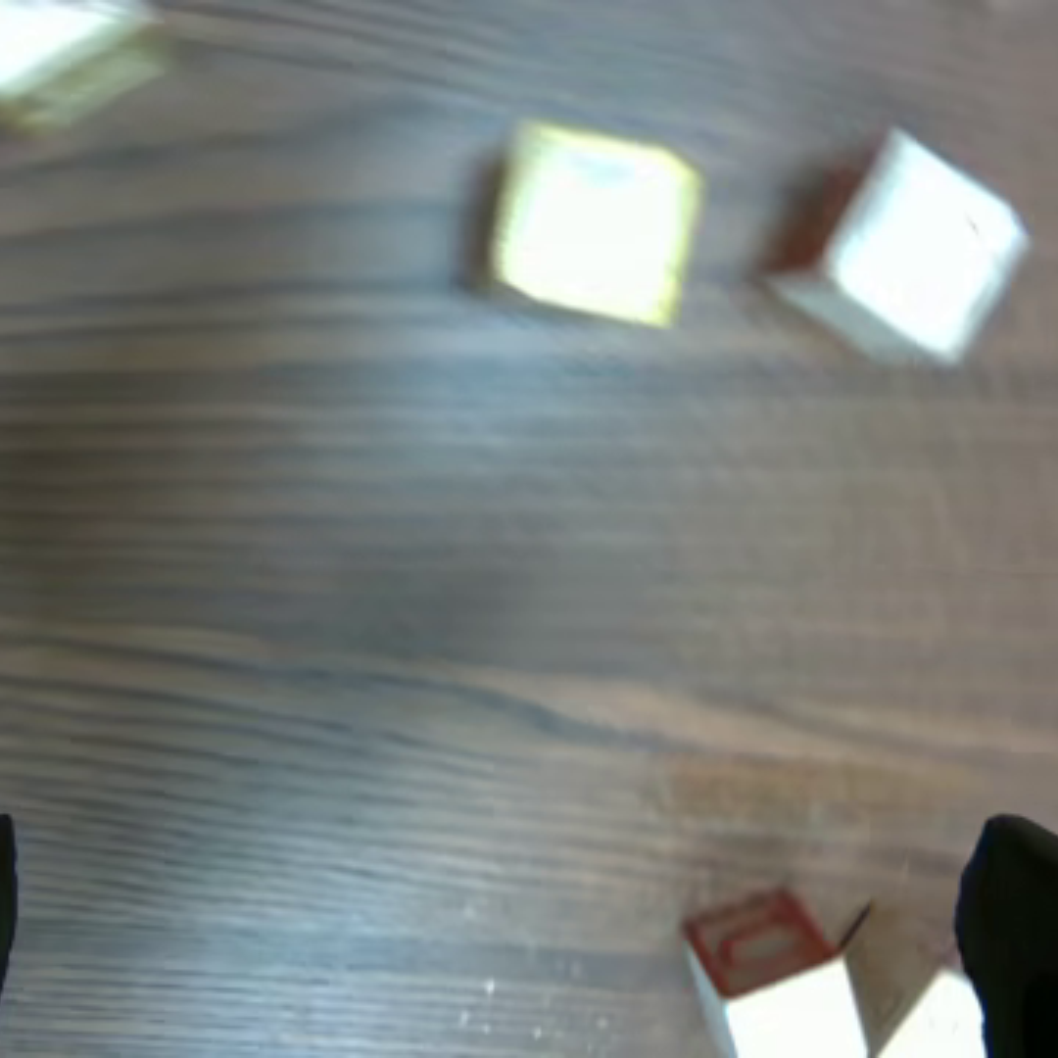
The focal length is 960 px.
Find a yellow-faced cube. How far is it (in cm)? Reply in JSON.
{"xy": [601, 201], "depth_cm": 17.1}
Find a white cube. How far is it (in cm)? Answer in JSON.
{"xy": [906, 265], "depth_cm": 18.5}
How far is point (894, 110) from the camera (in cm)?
20.6
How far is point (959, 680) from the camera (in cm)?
24.1
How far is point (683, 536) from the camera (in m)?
0.22
